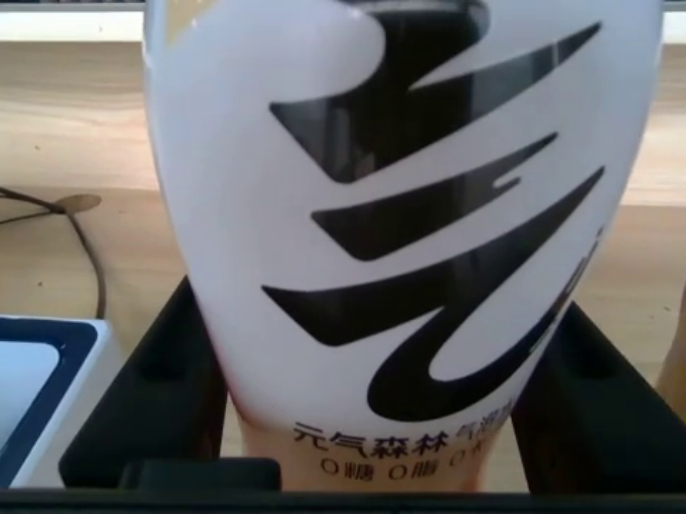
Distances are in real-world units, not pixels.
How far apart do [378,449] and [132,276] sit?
0.316 metres

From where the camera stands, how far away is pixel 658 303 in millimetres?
320

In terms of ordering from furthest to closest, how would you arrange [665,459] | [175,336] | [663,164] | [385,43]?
[663,164] > [175,336] > [665,459] > [385,43]

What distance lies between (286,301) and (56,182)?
52.2 centimetres

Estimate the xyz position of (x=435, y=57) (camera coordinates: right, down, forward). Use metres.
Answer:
(0.009, -0.020, 0.047)

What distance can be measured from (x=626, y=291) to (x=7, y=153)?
1.887 feet

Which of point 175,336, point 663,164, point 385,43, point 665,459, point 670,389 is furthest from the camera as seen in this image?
point 663,164

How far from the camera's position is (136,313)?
1.015ft

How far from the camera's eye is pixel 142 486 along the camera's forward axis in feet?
0.195

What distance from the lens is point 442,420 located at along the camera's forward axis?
7.5cm

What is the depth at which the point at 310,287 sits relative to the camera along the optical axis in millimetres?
61

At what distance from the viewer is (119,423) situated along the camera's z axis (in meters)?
0.071

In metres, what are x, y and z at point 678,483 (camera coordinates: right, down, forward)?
(0.046, 0.031, 0.066)

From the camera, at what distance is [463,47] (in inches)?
1.85

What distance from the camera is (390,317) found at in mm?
63

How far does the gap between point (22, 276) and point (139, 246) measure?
87 millimetres

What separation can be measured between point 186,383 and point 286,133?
0.049 meters

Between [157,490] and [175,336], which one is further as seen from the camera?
[175,336]

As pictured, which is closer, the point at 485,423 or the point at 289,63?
the point at 289,63

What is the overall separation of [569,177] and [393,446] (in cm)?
4.9

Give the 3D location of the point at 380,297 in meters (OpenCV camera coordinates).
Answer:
(0.005, 0.005, 0.061)

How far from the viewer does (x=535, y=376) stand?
0.296 ft

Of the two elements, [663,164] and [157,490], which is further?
[663,164]
